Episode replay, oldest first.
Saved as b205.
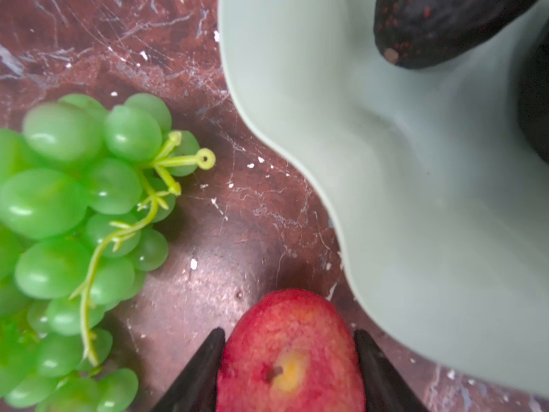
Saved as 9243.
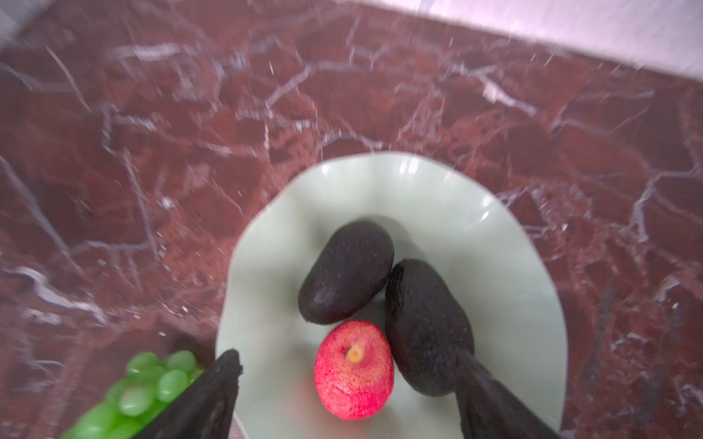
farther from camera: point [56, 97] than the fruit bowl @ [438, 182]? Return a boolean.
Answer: true
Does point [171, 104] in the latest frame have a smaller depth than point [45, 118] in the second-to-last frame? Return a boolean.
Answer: false
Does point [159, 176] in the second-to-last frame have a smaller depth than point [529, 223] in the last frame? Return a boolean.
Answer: true
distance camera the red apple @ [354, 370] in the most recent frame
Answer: about 0.162 m
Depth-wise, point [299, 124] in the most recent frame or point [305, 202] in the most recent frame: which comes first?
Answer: point [305, 202] in the most recent frame
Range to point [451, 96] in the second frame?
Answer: about 0.302 m
